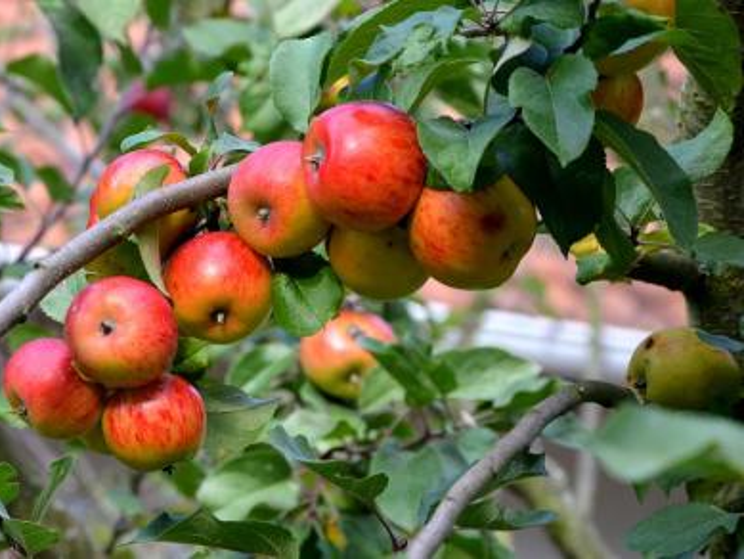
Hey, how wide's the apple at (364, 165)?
approx. 68 mm
